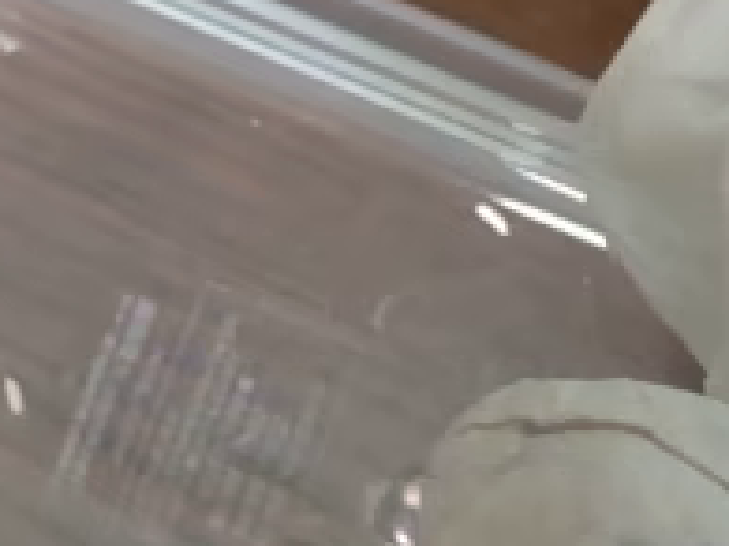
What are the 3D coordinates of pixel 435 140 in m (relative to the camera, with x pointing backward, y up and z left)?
(-0.207, 0.022, -0.013)

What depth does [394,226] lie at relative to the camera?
20.8 centimetres

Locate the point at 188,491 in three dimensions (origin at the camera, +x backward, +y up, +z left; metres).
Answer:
(-0.216, -0.038, 0.029)

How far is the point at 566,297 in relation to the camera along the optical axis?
20.2 cm

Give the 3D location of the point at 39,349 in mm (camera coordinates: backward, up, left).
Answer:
(-221, -13, 54)

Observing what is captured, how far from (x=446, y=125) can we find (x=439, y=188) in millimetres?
11

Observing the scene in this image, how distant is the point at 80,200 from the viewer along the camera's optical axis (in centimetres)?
21.9

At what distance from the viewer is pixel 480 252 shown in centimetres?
20.5

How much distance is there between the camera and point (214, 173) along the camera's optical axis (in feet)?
0.70

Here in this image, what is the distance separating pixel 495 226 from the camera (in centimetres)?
20.5

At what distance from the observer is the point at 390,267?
0.684ft

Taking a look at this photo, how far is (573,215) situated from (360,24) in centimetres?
4.8

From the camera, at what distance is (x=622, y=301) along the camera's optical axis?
200 mm

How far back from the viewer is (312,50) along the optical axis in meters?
0.21
